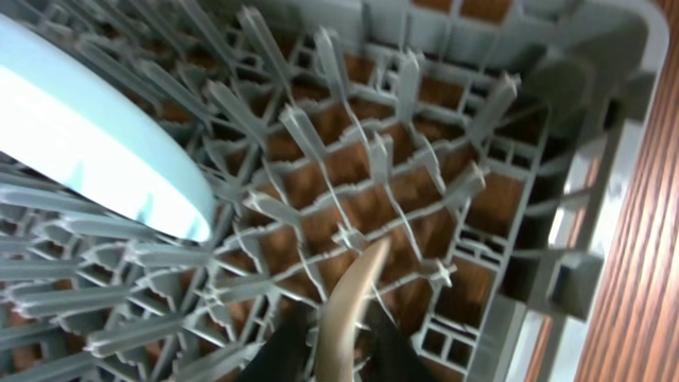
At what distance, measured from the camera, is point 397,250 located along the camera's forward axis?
9.89 inches

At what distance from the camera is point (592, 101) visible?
7.97 inches

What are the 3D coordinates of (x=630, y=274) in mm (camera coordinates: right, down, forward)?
(204, 58, 236)

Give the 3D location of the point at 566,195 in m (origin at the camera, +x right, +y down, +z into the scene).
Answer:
(0.128, 0.003, 0.190)

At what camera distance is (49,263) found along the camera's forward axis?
0.896ft

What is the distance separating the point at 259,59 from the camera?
0.940 feet

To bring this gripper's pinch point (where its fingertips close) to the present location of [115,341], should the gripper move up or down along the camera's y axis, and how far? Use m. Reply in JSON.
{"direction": "down", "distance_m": 0.053}

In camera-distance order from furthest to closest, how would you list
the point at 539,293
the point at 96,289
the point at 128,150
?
the point at 96,289, the point at 539,293, the point at 128,150

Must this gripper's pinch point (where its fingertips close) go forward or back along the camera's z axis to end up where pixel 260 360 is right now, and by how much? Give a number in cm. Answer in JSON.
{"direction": "back", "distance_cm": 3.3}

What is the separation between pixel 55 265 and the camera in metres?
0.273

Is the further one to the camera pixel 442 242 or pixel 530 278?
pixel 442 242

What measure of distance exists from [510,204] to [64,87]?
260mm

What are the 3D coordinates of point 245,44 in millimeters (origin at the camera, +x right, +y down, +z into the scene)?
(-77, -124, 291)

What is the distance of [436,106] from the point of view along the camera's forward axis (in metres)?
0.257

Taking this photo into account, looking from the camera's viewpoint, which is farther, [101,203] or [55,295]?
[101,203]

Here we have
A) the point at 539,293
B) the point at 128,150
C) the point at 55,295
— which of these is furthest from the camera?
the point at 55,295

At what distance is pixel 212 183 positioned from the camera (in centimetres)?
27.1

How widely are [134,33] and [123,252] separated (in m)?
0.189

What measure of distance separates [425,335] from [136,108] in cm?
21.9

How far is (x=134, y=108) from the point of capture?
145 millimetres

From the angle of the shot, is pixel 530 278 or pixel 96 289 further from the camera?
pixel 96 289

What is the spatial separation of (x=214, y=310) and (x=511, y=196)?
0.232 meters

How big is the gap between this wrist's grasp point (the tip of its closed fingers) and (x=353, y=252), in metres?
0.160

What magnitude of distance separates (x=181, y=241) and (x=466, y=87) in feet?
0.808

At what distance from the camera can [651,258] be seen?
23.5 centimetres

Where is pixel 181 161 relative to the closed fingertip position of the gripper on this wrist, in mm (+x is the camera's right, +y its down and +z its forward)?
(-74, -49, 71)
